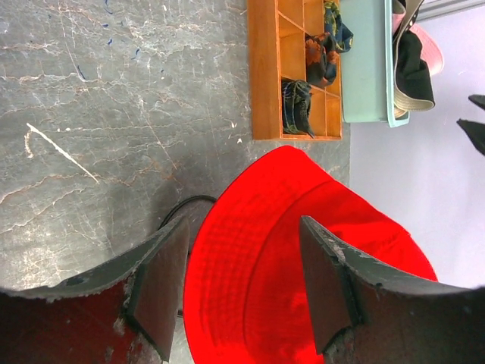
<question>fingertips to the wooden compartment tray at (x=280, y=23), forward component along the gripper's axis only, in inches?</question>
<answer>It's 14.8 in.</answer>
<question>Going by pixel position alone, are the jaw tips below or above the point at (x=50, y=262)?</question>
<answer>In the photo, the jaw tips are above the point at (x=50, y=262).</answer>
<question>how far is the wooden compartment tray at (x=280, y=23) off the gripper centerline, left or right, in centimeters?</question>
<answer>Should be 5.5 cm to the right.</answer>
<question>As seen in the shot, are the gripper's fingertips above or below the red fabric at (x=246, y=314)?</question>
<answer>The gripper's fingertips appear above the red fabric at (x=246, y=314) in the shot.</answer>
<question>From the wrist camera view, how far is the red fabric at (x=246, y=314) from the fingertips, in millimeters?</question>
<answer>Approximately 116 mm.</answer>
